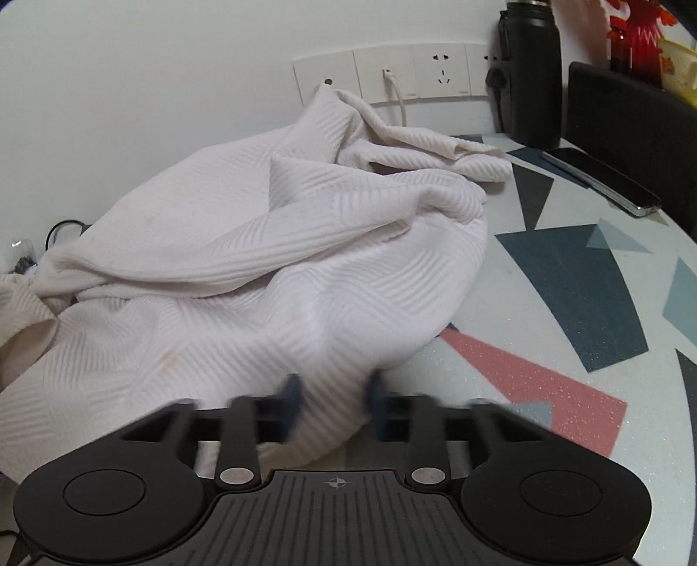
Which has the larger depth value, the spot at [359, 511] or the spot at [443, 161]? The spot at [443, 161]
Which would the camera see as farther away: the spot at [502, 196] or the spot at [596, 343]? The spot at [502, 196]
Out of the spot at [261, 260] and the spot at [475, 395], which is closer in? The spot at [475, 395]
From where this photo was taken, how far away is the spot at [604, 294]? 6.8 inches
